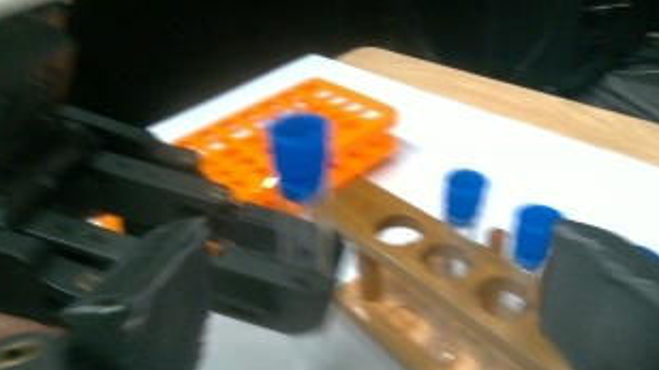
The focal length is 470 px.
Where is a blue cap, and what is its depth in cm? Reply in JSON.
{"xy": [300, 131], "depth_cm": 11.7}
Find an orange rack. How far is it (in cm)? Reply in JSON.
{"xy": [230, 142], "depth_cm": 39.0}
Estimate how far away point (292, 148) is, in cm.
11.5
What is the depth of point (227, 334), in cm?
29.7
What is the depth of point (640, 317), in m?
0.070
